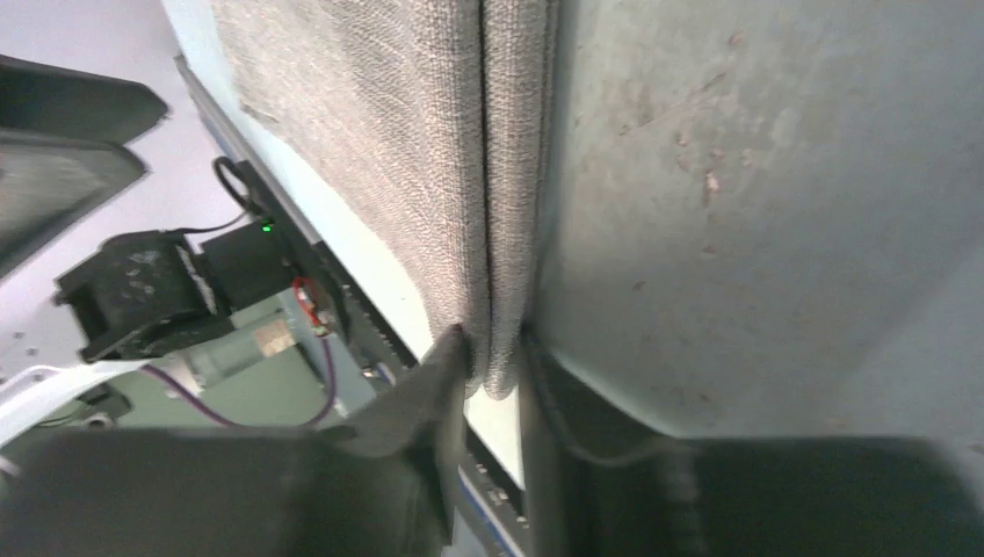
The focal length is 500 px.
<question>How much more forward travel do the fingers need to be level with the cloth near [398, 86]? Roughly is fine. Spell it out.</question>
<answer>four centimetres</answer>
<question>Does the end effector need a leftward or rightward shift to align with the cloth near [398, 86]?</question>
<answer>left</answer>
